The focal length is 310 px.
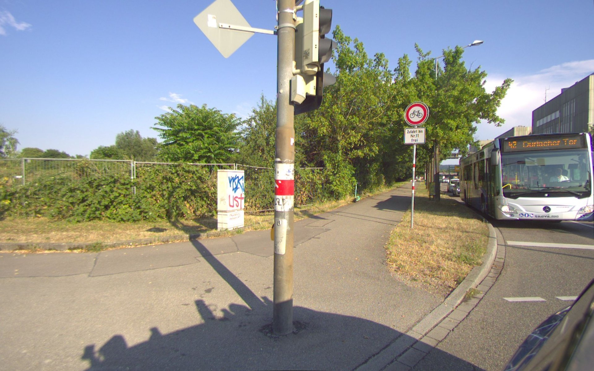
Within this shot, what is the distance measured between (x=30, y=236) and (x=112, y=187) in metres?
3.92

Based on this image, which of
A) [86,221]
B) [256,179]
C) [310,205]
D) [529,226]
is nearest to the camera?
[86,221]

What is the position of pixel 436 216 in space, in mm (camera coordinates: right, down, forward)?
(5212, 1206, 11120)

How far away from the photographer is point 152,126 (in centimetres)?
1200

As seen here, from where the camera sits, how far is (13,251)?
18.3 feet

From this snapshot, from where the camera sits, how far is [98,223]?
360 inches

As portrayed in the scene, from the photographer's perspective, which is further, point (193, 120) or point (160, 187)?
point (193, 120)

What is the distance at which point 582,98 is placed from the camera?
71.9 meters

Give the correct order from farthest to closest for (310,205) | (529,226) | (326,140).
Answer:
(326,140)
(310,205)
(529,226)

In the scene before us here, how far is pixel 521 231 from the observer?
8930 mm

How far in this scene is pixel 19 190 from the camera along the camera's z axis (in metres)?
9.76

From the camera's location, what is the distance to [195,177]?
33.9 ft

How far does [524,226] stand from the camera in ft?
32.6

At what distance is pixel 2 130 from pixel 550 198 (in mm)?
38309

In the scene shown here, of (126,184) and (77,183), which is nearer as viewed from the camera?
(126,184)

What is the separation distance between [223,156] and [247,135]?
4.91 feet

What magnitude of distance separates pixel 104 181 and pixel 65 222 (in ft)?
5.42

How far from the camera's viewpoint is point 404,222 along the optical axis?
32.3 ft

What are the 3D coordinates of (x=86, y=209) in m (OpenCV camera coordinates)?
(-6.84, 0.88, 10.15)

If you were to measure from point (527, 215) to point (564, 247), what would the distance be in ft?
9.93

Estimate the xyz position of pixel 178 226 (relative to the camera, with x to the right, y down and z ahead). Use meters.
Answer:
(-3.10, 1.16, 8.34)

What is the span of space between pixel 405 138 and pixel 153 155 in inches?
362

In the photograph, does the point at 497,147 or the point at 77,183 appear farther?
the point at 77,183
